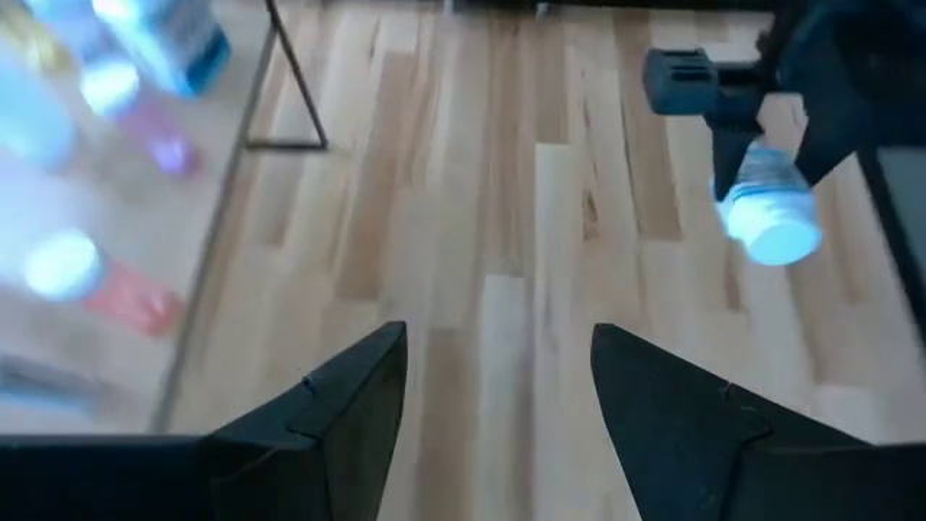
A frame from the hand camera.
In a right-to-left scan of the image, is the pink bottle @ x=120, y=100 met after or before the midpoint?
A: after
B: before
A: after
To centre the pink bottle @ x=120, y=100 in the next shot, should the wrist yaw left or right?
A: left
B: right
A: left
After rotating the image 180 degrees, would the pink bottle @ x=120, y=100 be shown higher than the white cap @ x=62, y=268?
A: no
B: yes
A: no
